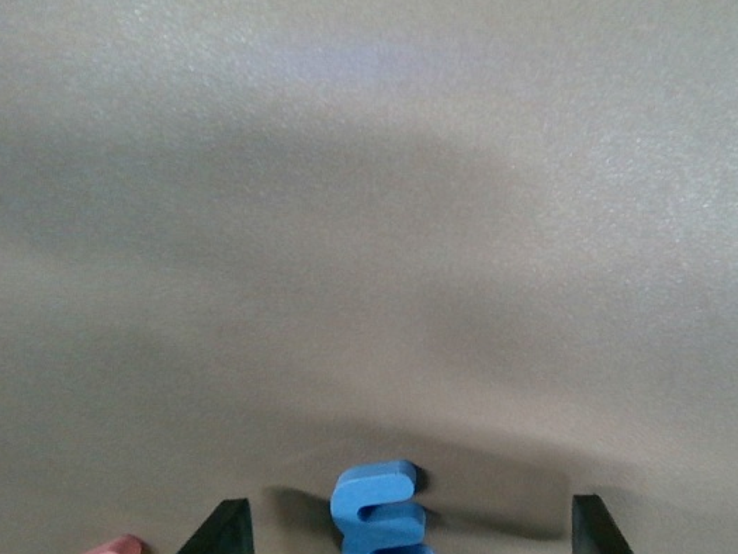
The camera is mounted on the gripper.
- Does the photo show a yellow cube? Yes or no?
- No.
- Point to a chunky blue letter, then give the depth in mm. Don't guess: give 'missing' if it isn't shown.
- (380, 527), 147 millimetres
